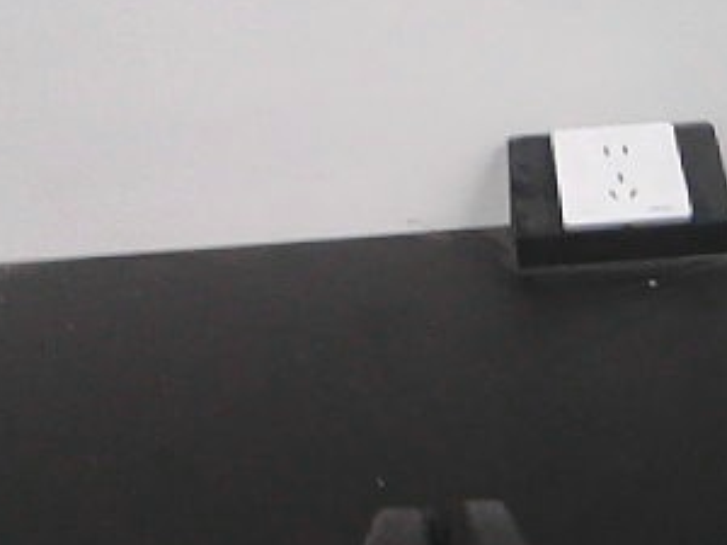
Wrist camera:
pixel 418,279 camera depth (centimeters) ... 78.6
pixel 73,100 distance from viewpoint (centimeters) ... 84.7
spatial distance pixel 418,279 to pixel 568,52 (centimeters) ... 19.2
farther object (pixel 517,488 | pixel 335,214) ... pixel 335,214
range to pixel 565,442 (centimeters) ... 57.8
pixel 488,335 distance to camera (centimeters) ... 70.0
